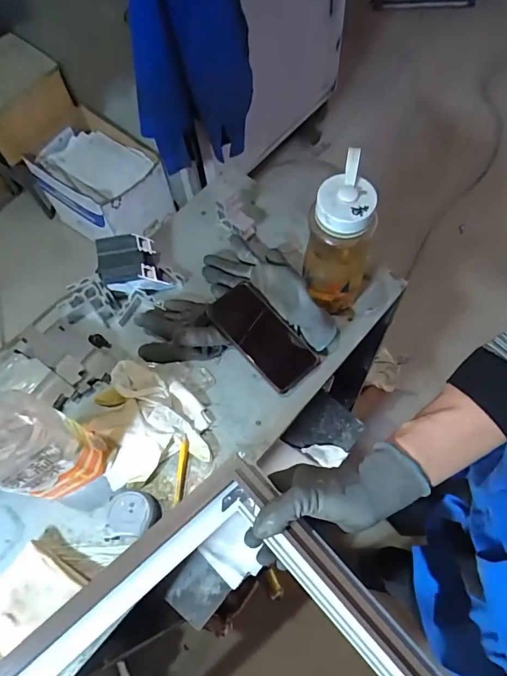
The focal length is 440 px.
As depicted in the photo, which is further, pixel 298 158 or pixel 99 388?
pixel 298 158

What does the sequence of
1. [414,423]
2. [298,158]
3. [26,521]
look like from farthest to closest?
[298,158], [26,521], [414,423]

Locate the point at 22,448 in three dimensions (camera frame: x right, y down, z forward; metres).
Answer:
(-0.222, 0.108, 0.424)

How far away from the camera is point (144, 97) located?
51.32 inches

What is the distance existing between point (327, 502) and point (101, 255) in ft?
1.572

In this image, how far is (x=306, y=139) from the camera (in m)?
2.038

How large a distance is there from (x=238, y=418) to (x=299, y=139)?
1721 millimetres

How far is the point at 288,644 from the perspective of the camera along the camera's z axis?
4.108 ft

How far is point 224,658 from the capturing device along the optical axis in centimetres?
120.3

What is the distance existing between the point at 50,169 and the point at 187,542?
1.711 m

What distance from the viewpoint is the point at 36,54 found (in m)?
1.753

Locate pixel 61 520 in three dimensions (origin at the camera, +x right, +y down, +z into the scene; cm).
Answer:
(-24.4, 23.3, 54.2)

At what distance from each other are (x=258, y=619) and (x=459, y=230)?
1626 millimetres

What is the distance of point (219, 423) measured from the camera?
0.584 m

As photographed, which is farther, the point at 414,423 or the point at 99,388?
the point at 99,388

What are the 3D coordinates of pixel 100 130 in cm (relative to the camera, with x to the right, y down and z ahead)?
(-58.8, -79.3, 186.8)

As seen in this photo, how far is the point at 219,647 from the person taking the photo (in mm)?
1212

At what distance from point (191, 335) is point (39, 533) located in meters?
0.317

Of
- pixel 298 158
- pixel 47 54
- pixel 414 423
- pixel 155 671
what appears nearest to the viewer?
pixel 414 423

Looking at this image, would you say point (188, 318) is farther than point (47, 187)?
No

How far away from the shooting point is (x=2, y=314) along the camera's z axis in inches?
72.84

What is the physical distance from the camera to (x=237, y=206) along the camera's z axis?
0.736 m

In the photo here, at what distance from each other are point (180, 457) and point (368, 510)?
0.257 metres
